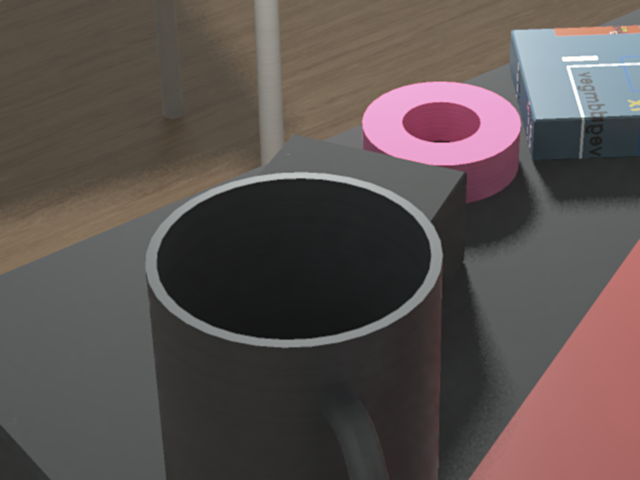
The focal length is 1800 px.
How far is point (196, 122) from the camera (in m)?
2.451
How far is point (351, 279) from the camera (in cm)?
54.4
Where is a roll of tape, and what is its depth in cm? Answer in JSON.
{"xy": [451, 120], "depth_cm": 74.7}
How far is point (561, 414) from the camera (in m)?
0.610
